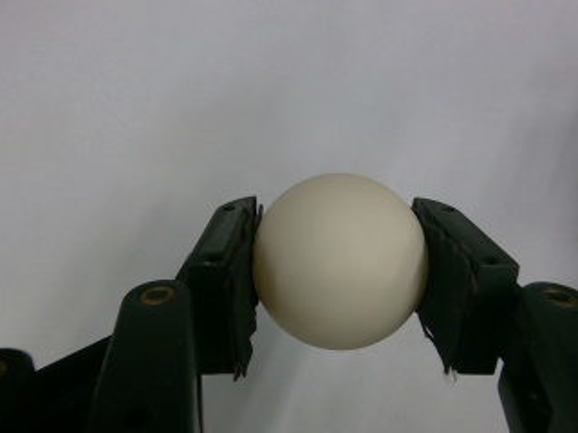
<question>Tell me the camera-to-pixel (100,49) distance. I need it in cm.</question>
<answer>It's about 22.8 centimeters away.</answer>
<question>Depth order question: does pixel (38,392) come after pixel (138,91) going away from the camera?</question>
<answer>no</answer>
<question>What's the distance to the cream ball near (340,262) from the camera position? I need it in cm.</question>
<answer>7.3 centimeters.</answer>
